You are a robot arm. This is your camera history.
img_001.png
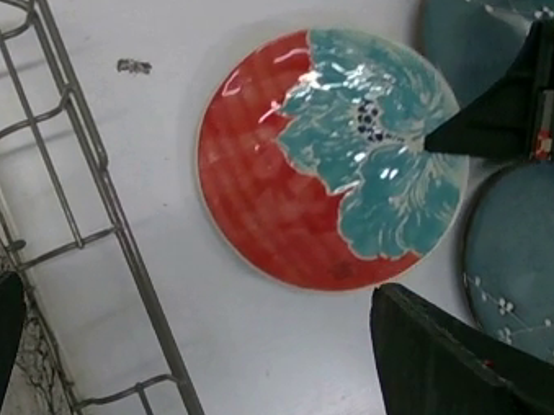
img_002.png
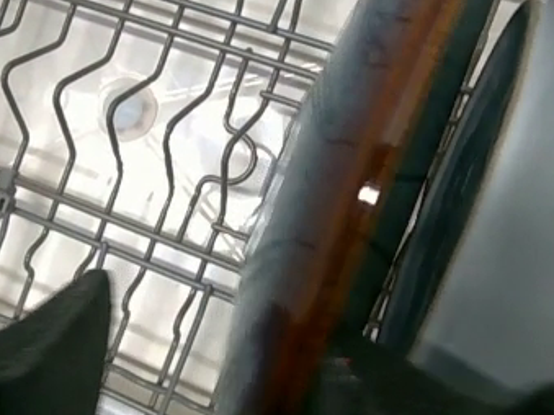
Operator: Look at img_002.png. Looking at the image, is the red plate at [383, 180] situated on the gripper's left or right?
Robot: right
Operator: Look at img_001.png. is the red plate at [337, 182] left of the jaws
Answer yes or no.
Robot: no
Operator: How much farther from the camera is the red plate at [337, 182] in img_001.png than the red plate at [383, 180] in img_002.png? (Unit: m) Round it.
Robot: 0.42 meters
